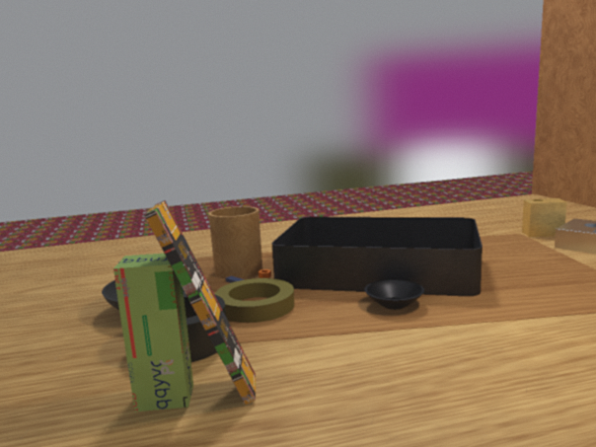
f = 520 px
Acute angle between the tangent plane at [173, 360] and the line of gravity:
0°
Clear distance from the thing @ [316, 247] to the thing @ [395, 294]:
5 millimeters
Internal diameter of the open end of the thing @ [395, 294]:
77 millimeters
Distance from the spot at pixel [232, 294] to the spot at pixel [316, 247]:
147 millimeters
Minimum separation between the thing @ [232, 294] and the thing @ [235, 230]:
79 millimeters
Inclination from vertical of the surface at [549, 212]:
0°
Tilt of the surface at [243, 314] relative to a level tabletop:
90°
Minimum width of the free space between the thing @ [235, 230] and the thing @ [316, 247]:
43 millimeters
